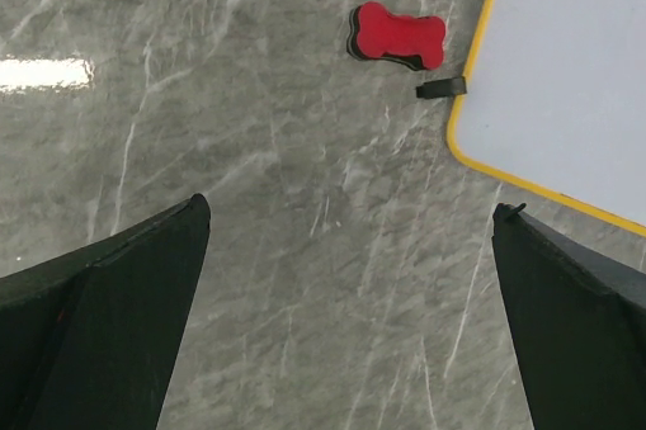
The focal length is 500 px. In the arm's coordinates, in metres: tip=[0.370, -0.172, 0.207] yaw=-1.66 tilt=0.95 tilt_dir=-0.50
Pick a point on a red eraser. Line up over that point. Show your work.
Red eraser: pixel (396, 37)
Going straight down, the gripper lands at: (214, 169)
Error right in the picture ≈ 0.118 m
Error up in the picture ≈ 0.091 m
Picture right, in the arm's axes = (cos(yaw), sin(yaw)) = (cos(-1.66), sin(-1.66)) = (-0.089, -0.996)
Picture up, in the arm's axes = (-sin(yaw), cos(yaw)) = (0.996, -0.089)
Move = error right * picture right + error up * picture up = 0.118 * (-0.089, -0.996) + 0.091 * (0.996, -0.089) = (0.080, -0.126) m
New position = tip + move = (0.370, -0.172) + (0.080, -0.126) = (0.450, -0.298) m
Distance to move = sqrt(0.080^2 + (-0.126)^2) = 0.149 m
Lined up before moving (within 0.02 m)? 0.149 >= 0.02, so no
